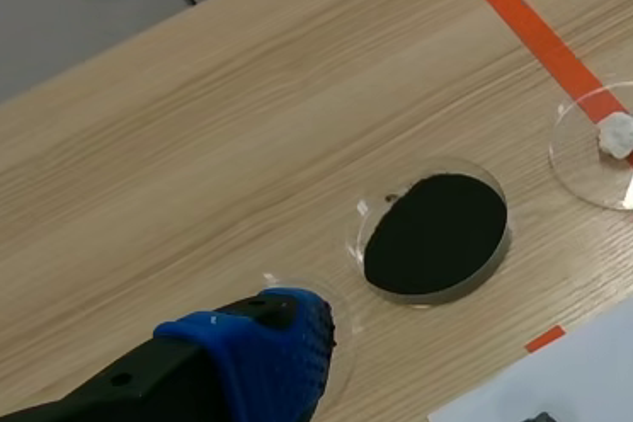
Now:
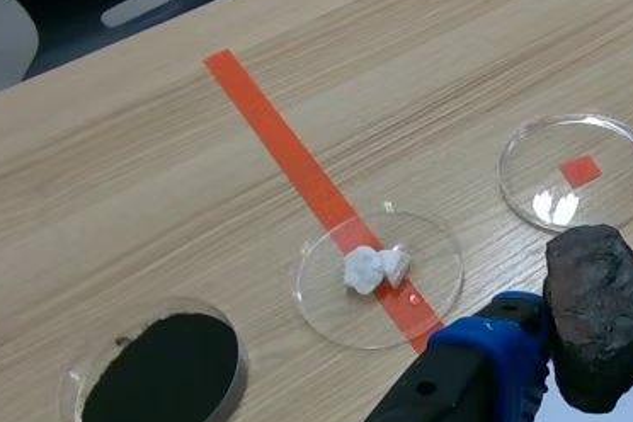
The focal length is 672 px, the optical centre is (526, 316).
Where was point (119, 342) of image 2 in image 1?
[389, 199]
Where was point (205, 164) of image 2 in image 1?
[448, 38]
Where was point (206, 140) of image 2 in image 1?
[447, 15]
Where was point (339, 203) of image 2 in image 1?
[583, 74]
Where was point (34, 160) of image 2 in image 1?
[292, 37]
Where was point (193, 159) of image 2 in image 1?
[436, 33]
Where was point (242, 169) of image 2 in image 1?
[485, 42]
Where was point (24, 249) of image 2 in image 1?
[294, 116]
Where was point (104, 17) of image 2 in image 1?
out of view
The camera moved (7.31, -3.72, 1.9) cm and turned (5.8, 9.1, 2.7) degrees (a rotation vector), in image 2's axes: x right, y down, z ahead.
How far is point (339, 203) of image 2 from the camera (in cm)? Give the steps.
In image 1: (583, 74)
Lens distortion: small
With the camera's turn undone = (583, 74) rotated by (-5.8, -9.1, -2.7) degrees = (466, 149)
Parallax in x = 466 - 339 = 127 px
Pixels from centre = 466 - 526 = -60 px
Depth = (focal length * move right - pixels from centre * move ahead) / parallax = (672 * 7.31 - (-60) * 1.9) / 127 = (4912.32 - (-114)) / 127 = 5026.32 / 127 = 39.6 cm
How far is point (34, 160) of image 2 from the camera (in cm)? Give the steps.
In image 1: (292, 37)
Lens distortion: too large to triangulate
Depth by eye: about 41.9 cm
